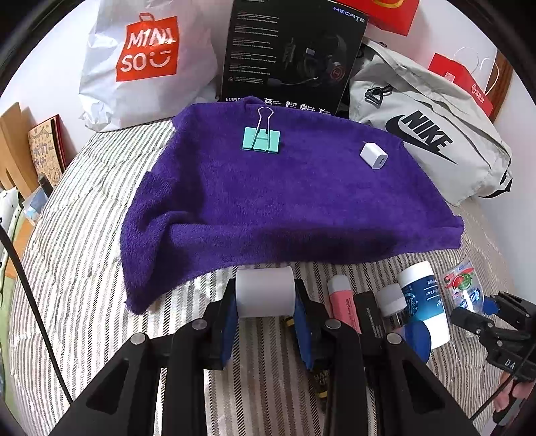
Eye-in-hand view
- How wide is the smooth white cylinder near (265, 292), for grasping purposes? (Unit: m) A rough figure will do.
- 0.03m
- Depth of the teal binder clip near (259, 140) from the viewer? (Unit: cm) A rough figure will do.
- 22cm
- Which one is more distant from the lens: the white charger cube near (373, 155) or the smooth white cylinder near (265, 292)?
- the white charger cube
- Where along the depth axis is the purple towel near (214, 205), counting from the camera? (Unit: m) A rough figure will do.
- 0.17m
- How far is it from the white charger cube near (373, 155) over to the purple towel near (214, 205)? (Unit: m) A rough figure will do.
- 0.22m
